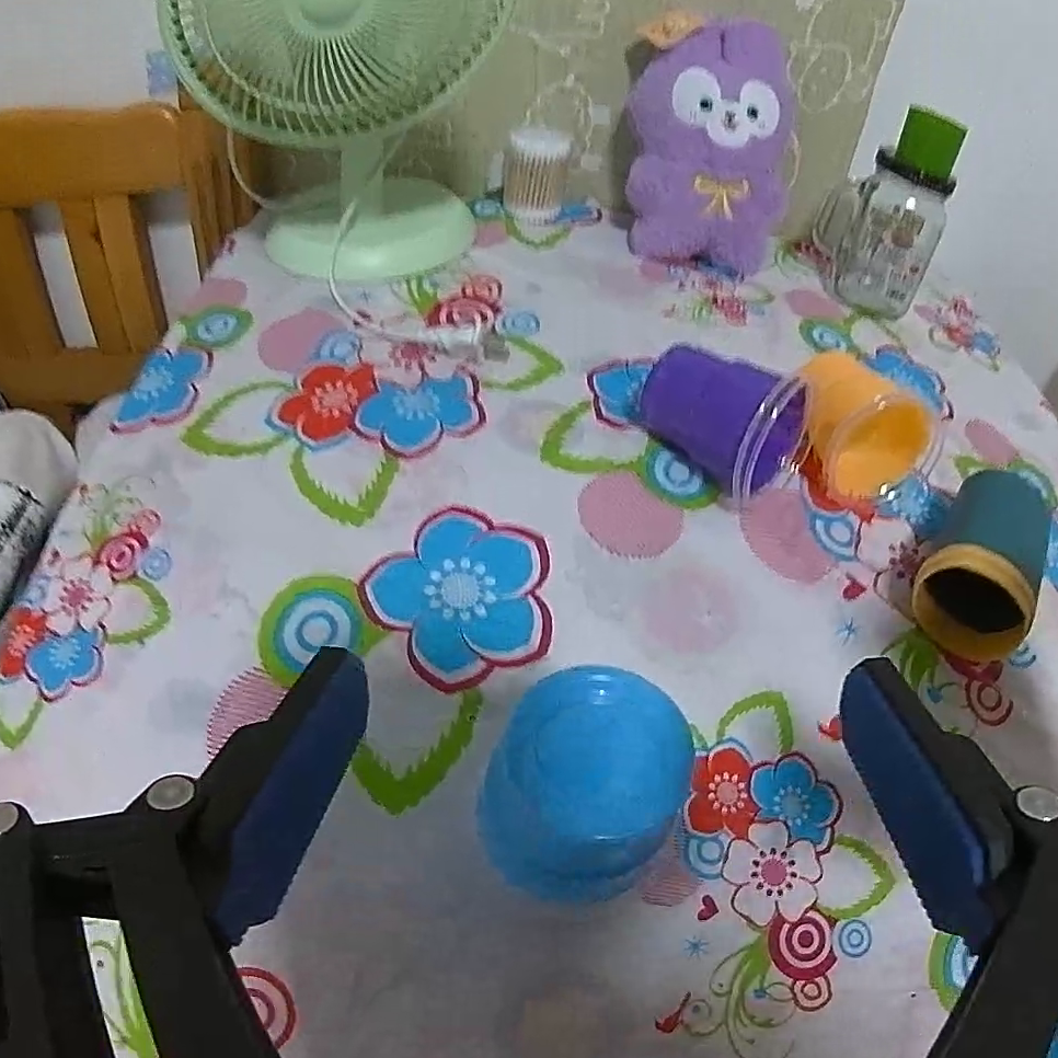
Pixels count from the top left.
- The purple cup at column 735, row 417 — depth?
A: 0.076 m
B: 0.037 m
C: 0.322 m
D: 0.156 m
- C: 0.322 m
- I'm wondering whether the purple cup at column 735, row 417 is less wide than 0.094 m.
A: No
B: Yes
- B: Yes
- I need to know which is nearer the camera, the orange cup at column 894, row 447 or the blue cup at column 589, row 769.
A: the blue cup
B: the orange cup
- A: the blue cup
